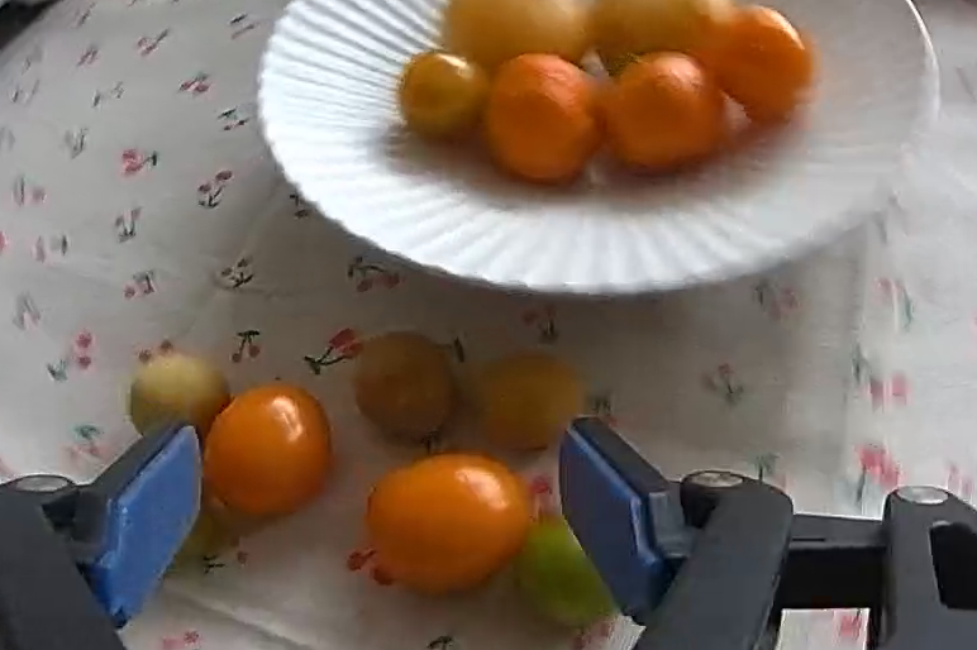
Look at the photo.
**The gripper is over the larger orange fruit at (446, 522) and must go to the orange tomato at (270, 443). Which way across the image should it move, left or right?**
left

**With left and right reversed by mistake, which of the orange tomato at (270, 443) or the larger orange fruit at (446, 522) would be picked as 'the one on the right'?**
the orange tomato

